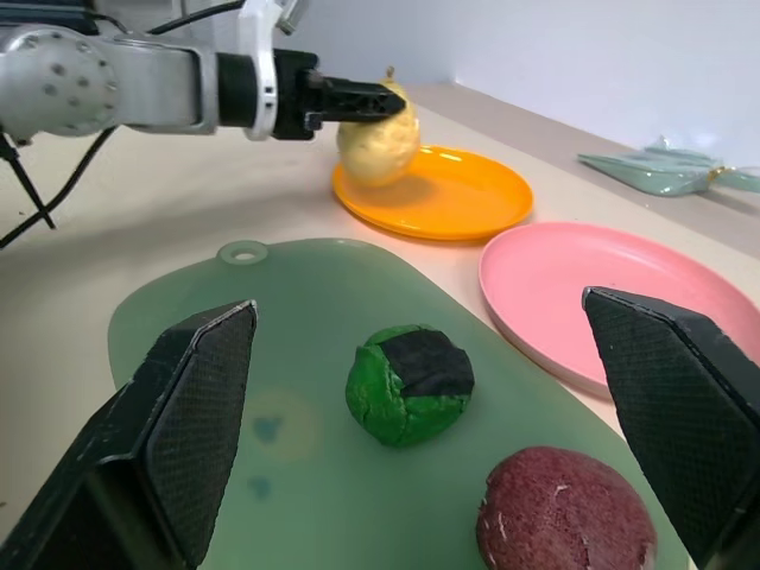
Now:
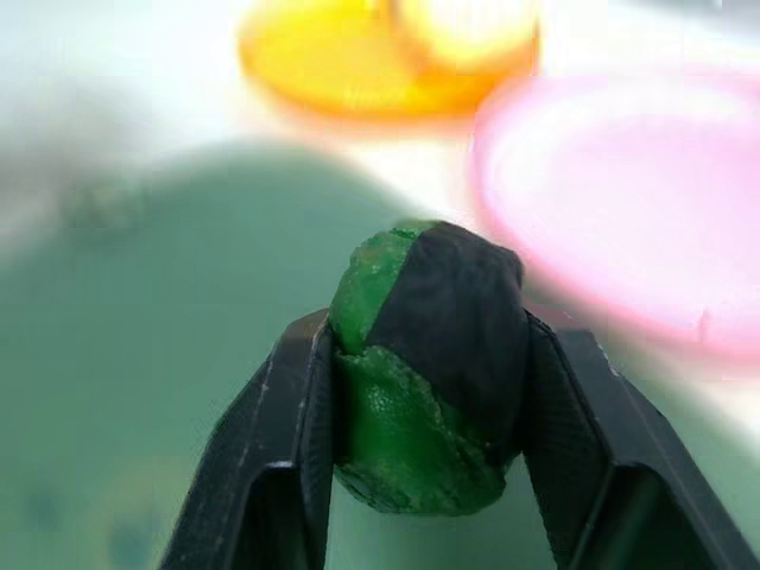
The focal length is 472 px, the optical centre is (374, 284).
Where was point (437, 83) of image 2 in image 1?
[463, 223]
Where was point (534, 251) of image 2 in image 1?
[509, 330]
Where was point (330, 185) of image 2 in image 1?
[384, 273]
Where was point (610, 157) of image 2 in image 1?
[572, 288]
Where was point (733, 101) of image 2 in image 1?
[659, 268]
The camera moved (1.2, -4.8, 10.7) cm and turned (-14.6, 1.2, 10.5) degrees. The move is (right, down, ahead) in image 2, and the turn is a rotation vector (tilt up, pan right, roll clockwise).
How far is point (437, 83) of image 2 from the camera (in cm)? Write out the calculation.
Match in image 1: (463, 223)
Lens distortion: small
Corrected for the turn = (463, 223) rotated by (14.6, -1.2, -10.5) degrees = (434, 79)
Shift in y = 79 - 83 = -4 px, too small to triangulate
Estimated depth ~ 28.3 cm
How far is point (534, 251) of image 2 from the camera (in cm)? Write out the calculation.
Match in image 1: (509, 330)
Lens distortion: small
Corrected for the turn = (509, 330) rotated by (14.6, -1.2, -10.5) degrees = (495, 185)
Shift in y = 185 - 251 = -66 px
Pixels from centre = 185 - 284 = -99 px
Depth = (focal length * move down - pixels from centre * move ahead) / shift = (472 * (-4.8) - (-99) * 10.7) / (-66) = (-2265.6 - (-1059.3)) / (-66) = -1206.3 / (-66) = 18.3 cm
